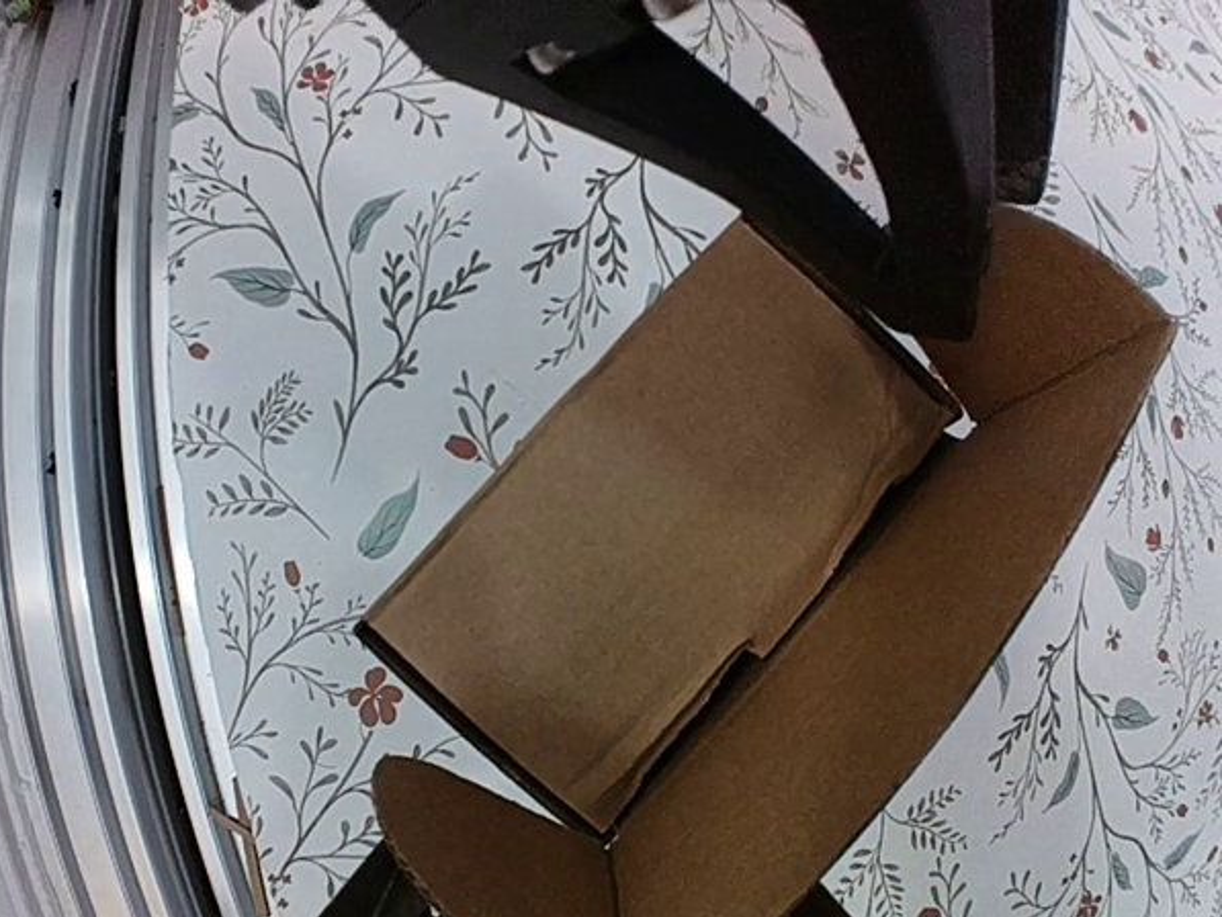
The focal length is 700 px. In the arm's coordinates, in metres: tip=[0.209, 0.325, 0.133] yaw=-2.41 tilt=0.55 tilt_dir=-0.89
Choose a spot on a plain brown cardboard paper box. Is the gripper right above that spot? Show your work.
Plain brown cardboard paper box: at (782, 758)
Where the gripper would land: (578, 847)
Gap right in the image ≈ 0.027 m
Gap up in the image ≈ 0.015 m
Image right, in the arm's axes = (cos(yaw), sin(yaw)) = (cos(-2.41), sin(-2.41)) = (-0.744, -0.668)
Image up, in the arm's axes = (-sin(yaw), cos(yaw)) = (0.668, -0.744)
Move = gap right × image right + gap up × image up = 0.027 × (-0.744, -0.668) + 0.015 × (0.668, -0.744) = (-0.010, -0.029) m
New position = tip + move = (0.209, 0.325) + (-0.010, -0.029) = (0.199, 0.296) m
Length of the move = √((-0.010)² + (-0.029)²) = 0.031 m
Lined up (within 0.02 m)? 0.031 ≥ 0.02, so no
